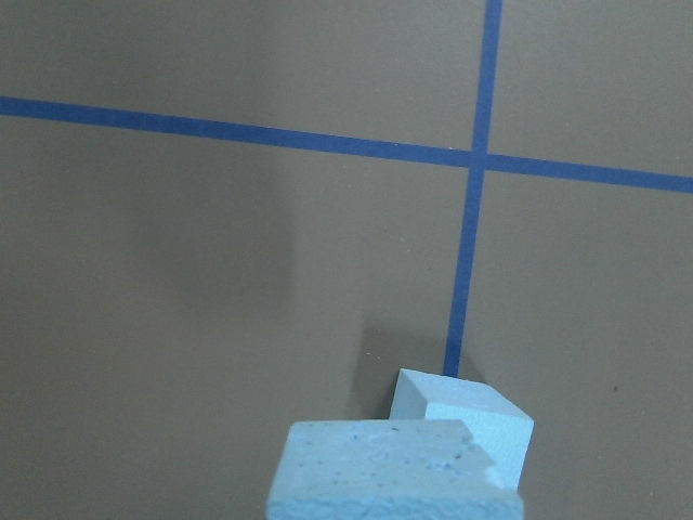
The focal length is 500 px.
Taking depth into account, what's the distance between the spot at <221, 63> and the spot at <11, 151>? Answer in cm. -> Estimated: 12.9 cm.
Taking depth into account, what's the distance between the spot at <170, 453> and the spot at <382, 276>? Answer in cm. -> Estimated: 16.9 cm.
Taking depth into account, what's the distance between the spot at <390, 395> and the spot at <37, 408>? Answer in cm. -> Estimated: 21.3 cm.
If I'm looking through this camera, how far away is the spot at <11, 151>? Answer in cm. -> 28.3 cm, roughly.
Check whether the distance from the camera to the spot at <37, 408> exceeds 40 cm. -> nope
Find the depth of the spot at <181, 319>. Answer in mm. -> 301 mm.
